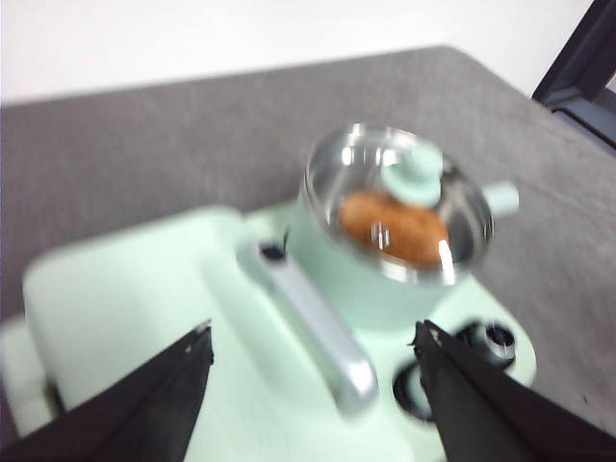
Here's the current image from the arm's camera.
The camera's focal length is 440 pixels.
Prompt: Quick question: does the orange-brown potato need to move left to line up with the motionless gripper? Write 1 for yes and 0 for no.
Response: 1

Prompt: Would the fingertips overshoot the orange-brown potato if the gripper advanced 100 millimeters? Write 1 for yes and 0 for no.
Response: 0

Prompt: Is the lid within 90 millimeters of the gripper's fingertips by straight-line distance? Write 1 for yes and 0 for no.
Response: 0

